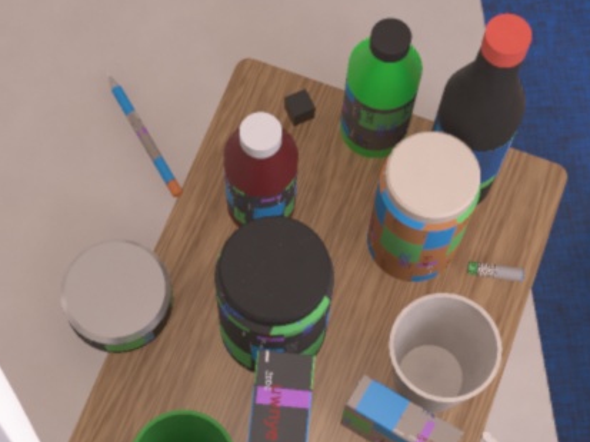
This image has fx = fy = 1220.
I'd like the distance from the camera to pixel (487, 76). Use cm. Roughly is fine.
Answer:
82
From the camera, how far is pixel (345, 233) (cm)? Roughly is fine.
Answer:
99
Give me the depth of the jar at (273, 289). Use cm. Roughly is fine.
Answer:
82
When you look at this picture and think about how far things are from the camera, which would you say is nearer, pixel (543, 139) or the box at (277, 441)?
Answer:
box at (277, 441)
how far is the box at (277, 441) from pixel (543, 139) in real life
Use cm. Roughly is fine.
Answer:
125
